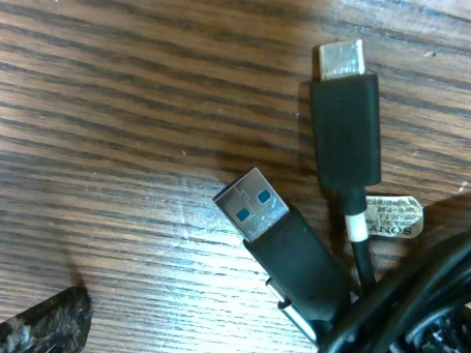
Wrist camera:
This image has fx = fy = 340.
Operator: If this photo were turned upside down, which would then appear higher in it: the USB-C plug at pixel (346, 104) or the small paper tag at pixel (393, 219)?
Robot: the small paper tag
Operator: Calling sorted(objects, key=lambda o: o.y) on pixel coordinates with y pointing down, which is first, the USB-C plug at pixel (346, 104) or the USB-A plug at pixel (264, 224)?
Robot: the USB-C plug
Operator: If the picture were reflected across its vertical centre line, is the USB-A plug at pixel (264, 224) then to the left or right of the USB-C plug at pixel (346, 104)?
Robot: right
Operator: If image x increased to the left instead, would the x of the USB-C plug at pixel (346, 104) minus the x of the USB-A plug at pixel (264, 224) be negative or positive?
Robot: negative
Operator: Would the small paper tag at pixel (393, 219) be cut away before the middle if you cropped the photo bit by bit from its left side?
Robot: no
